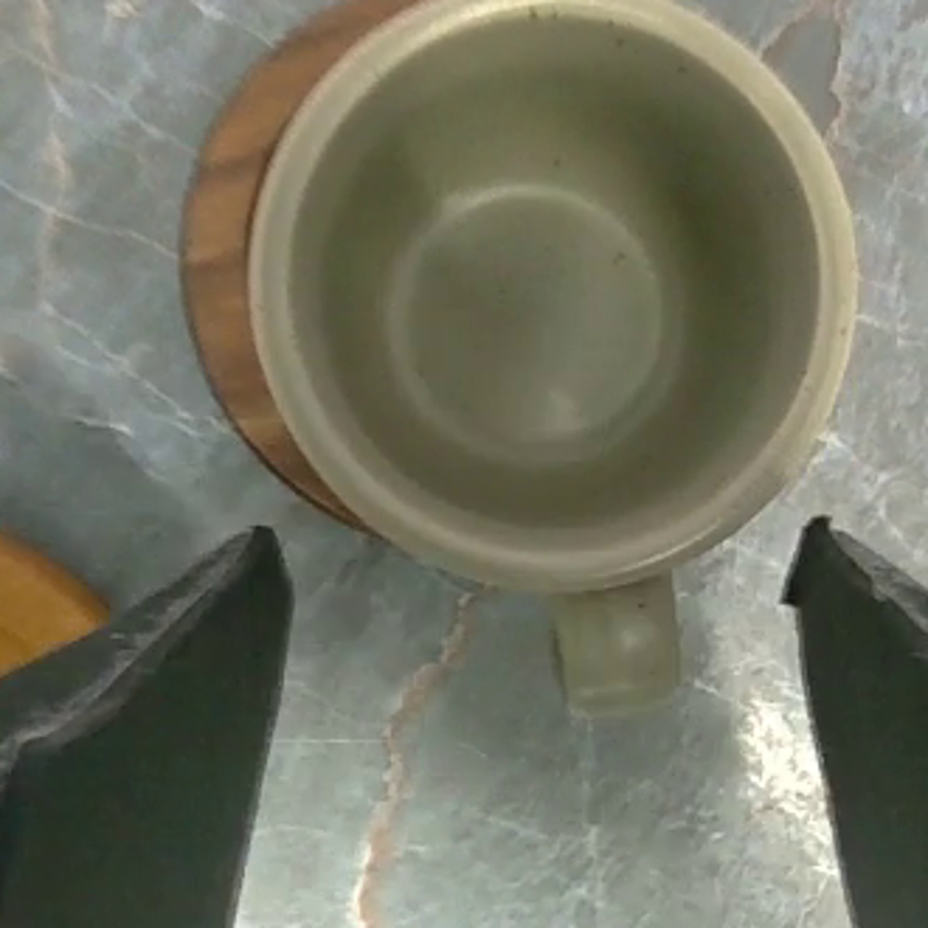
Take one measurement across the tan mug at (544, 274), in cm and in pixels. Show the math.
True span ≈ 6.8 cm
Edges: (321, 80), (785, 485)
Span in the image = √((785 - 321)² + (485 - 80)²) = 616 px
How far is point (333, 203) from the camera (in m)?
0.139
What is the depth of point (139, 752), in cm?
9.5
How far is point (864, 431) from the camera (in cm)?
19.5
